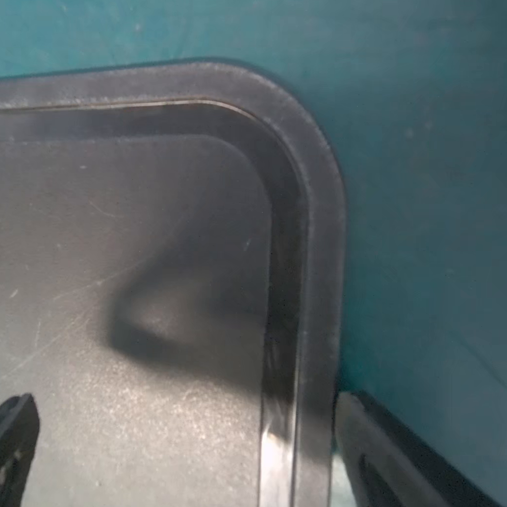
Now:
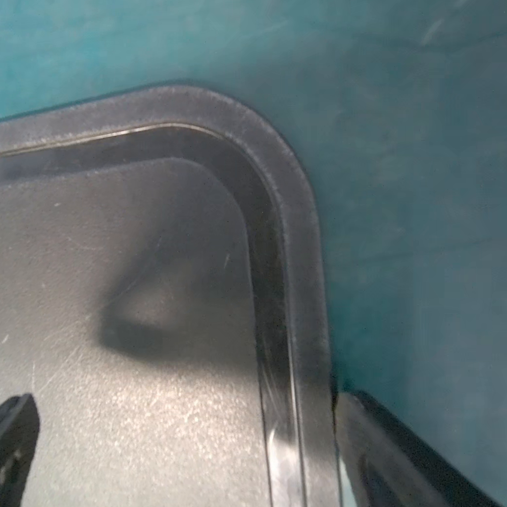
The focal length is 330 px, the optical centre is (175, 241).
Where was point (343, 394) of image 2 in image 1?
moved
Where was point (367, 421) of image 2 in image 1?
on the gripper
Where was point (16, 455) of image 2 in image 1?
on the gripper
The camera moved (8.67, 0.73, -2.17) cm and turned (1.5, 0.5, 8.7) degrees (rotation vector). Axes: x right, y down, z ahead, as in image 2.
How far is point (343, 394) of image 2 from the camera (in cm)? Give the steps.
Same point in image 1: it moved, so can't triangulate
Depth ~ 9.3 cm
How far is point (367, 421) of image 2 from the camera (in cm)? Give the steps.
Same point in image 1: it moves with the camera, so can't triangulate
Depth ~ 8.2 cm
